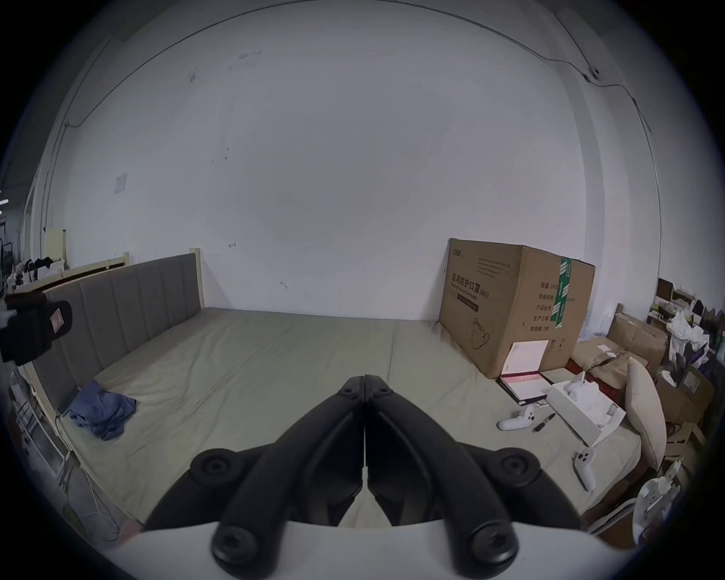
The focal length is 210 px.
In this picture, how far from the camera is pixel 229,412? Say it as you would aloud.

forty-four centimetres

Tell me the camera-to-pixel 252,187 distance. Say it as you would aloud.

one hundred two centimetres

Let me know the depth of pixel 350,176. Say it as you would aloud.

one hundred three centimetres

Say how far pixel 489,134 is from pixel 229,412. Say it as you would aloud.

one hundred eighty-one centimetres

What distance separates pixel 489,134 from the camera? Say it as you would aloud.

ninety-five centimetres

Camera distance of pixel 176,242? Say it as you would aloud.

one hundred six centimetres

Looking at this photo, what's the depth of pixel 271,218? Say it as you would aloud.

one hundred seven centimetres

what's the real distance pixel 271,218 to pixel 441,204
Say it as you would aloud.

ninety-four centimetres

